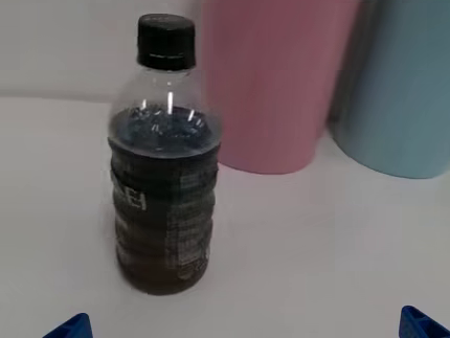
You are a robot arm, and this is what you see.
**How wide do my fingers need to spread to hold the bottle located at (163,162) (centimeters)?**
6.3 cm

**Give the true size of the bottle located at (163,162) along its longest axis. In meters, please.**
0.184 m end to end.

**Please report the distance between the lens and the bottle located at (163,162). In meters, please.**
The bottle located at (163,162) sits about 0.231 m away.

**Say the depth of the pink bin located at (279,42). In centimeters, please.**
It's roughly 36.9 cm from the lens.

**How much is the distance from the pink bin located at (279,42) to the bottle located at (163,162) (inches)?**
About 7.9 in.

